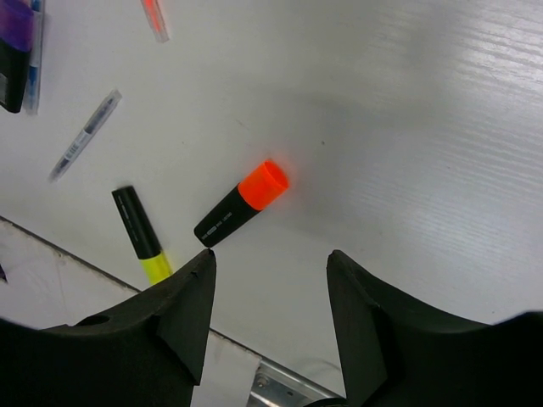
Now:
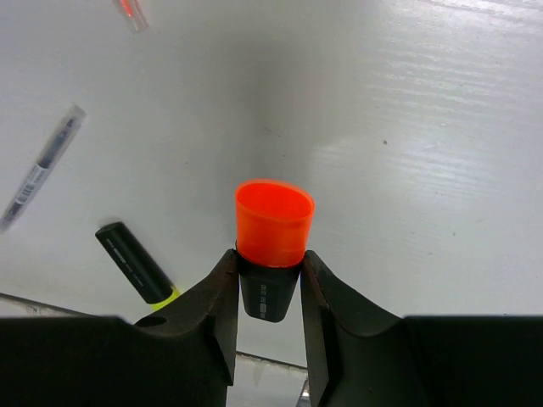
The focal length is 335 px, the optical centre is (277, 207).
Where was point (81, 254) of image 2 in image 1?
[100, 210]
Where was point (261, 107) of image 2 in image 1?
[236, 104]
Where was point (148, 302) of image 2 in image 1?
[139, 257]
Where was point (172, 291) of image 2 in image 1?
[160, 252]
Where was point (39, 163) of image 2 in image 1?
[85, 129]
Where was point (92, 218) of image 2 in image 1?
[113, 179]
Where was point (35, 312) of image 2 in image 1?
[59, 257]
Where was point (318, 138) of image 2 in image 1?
[275, 133]
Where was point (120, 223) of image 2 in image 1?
[131, 187]
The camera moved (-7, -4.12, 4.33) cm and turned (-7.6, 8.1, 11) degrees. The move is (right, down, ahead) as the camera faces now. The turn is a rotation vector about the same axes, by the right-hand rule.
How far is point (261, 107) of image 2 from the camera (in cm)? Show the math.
Match in image 1: (236, 104)
Lens distortion: small
With the camera's turn undone = (236, 104) rotated by (7.6, -8.1, -11) degrees = (158, 64)
Parallax in x = 158 - 261 = -103 px
Pixels from centre = 158 - 277 = -119 px
Depth = (focal length * move right - pixels from centre * move ahead) / parallax = (335 * (-7) - (-119) * 4.33) / (-103) = (-2345 - (-515.27)) / (-103) = -1829.73 / (-103) = 17.8 cm
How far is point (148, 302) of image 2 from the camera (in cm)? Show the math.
Match in image 1: (139, 257)
Lens distortion: small
With the camera's turn undone = (139, 257) rotated by (7.6, -8.1, -11) degrees = (92, 246)
Parallax in x = 92 - 148 = -56 px
Pixels from centre = 92 - 277 = -185 px
Depth = (focal length * move right - pixels from centre * move ahead) / parallax = (335 * (-7) - (-185) * 4.33) / (-56) = (-2345 - (-801.05)) / (-56) = -1543.95 / (-56) = 27.6 cm
